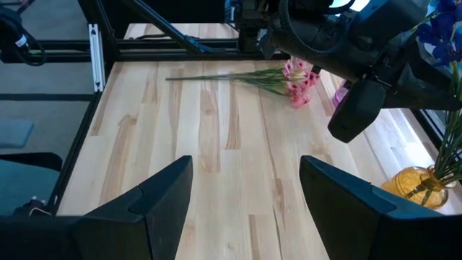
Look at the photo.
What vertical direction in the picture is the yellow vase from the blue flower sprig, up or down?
Down
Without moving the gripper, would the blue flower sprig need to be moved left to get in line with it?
Yes
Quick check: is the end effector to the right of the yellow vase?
No
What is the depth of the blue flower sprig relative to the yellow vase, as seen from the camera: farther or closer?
Closer
